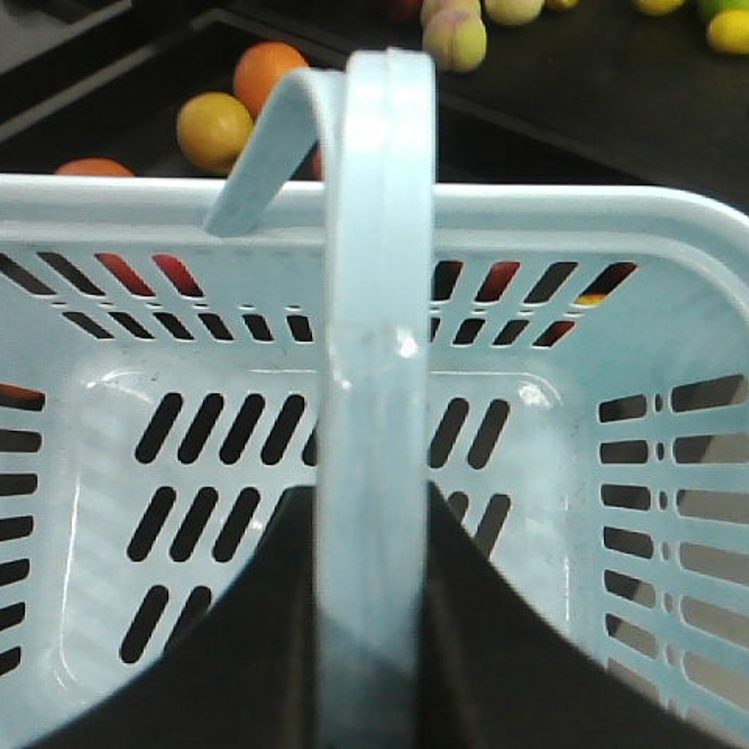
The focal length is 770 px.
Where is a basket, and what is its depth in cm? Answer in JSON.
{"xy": [116, 354], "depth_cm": 33.2}
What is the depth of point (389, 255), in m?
0.095
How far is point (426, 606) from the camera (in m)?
0.083
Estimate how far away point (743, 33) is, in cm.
92.6
